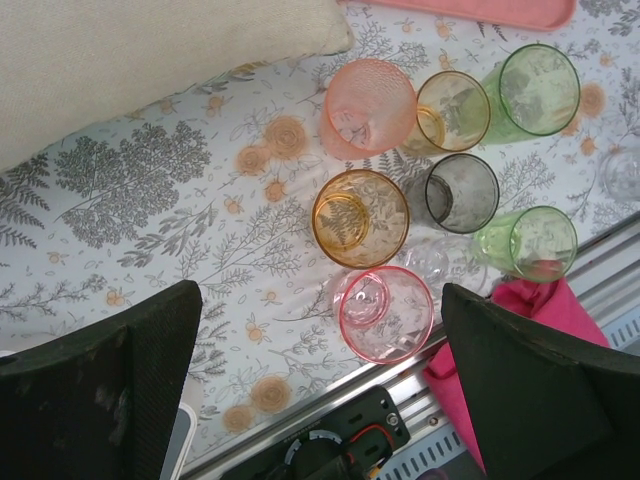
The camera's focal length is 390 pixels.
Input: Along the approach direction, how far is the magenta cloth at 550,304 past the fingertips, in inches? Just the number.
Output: 5.0
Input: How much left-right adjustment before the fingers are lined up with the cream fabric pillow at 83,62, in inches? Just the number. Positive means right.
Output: -6.4
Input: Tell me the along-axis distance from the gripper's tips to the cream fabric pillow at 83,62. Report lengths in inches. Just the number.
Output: 7.1
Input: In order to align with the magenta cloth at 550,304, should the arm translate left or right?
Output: right
